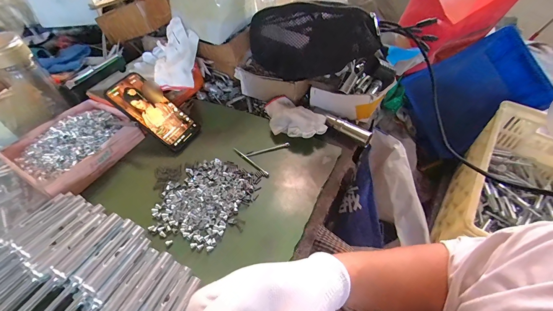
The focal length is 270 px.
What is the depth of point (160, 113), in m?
0.484
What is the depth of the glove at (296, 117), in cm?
50.2
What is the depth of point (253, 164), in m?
0.465
